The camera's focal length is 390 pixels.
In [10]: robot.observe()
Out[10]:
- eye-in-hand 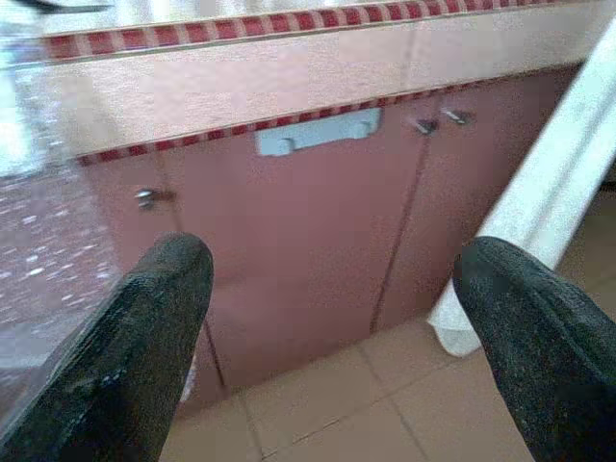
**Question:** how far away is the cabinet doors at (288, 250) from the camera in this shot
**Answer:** About 549 mm

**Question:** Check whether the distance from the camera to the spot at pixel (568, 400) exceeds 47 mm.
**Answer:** Yes

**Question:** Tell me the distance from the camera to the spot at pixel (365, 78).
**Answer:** About 338 mm

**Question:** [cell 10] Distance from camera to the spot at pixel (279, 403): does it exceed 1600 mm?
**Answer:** No

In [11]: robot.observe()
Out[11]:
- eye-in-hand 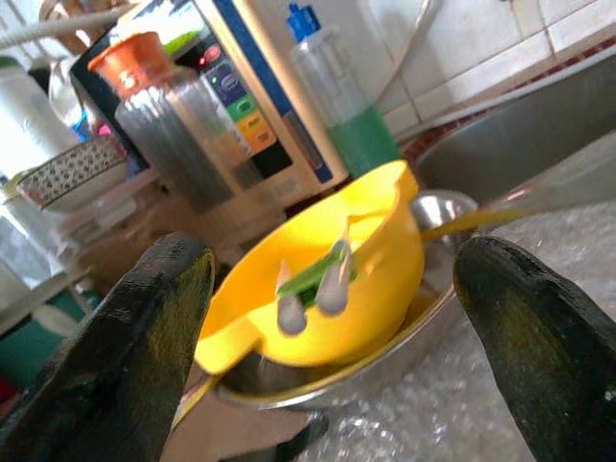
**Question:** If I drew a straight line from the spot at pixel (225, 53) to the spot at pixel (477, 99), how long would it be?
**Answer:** About 335 mm

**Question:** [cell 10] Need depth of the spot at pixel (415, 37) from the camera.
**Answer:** About 330 mm

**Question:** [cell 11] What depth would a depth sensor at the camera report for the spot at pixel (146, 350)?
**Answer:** About 64 mm

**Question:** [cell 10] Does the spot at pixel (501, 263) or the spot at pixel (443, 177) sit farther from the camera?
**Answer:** The spot at pixel (443, 177)

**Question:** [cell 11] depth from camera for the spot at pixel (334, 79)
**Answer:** About 392 mm

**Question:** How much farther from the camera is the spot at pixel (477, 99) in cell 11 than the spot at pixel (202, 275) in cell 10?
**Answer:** 426 mm

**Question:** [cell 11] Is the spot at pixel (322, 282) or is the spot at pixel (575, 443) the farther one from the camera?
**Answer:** The spot at pixel (322, 282)

